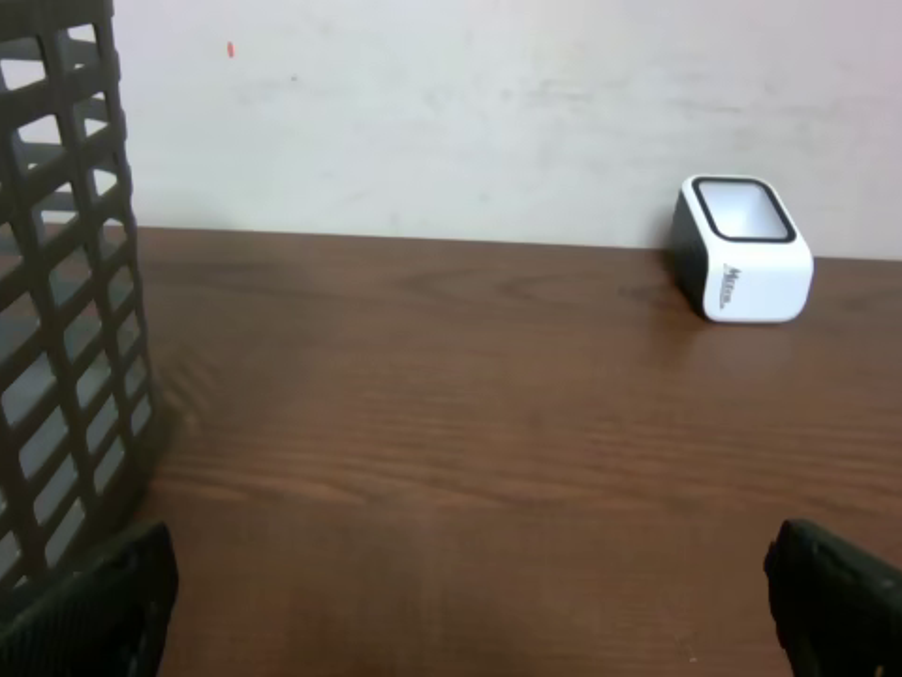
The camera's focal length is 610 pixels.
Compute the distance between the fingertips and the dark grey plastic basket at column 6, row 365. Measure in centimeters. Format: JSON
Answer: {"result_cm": 17.2}
